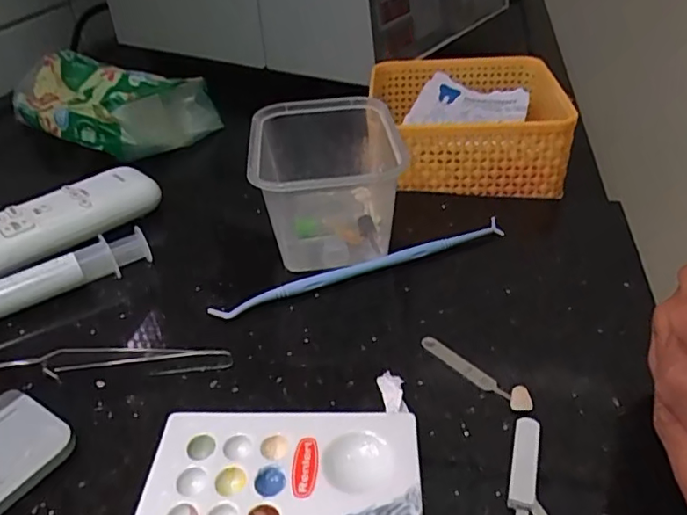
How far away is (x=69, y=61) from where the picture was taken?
0.558 m

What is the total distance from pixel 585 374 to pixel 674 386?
0.071 metres

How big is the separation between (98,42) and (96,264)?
0.659m

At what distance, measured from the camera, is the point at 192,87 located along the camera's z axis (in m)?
0.504

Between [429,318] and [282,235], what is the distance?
3.91 inches

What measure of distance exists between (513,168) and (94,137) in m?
0.331

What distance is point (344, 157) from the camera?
369mm

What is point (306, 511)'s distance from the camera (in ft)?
0.609

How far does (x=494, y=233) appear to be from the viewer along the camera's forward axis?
0.321 metres

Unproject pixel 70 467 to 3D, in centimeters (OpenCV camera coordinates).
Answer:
(-10.3, 7.9, 21.6)

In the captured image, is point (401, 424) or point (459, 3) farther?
point (459, 3)

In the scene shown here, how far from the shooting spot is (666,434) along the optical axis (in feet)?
0.584

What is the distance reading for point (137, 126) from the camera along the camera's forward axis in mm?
465

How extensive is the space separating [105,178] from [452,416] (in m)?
0.260

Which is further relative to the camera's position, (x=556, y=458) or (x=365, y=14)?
(x=365, y=14)

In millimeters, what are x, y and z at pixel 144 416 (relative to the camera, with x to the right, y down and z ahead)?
(-82, 65, 234)

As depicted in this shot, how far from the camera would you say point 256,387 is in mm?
244

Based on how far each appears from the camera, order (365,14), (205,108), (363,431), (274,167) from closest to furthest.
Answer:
(363,431)
(274,167)
(205,108)
(365,14)

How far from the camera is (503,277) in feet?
0.959

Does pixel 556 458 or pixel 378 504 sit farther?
pixel 556 458

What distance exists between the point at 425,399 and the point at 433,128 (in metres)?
0.180

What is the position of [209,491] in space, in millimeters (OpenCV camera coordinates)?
(-45, 79, 193)

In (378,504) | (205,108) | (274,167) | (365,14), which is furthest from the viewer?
(365,14)
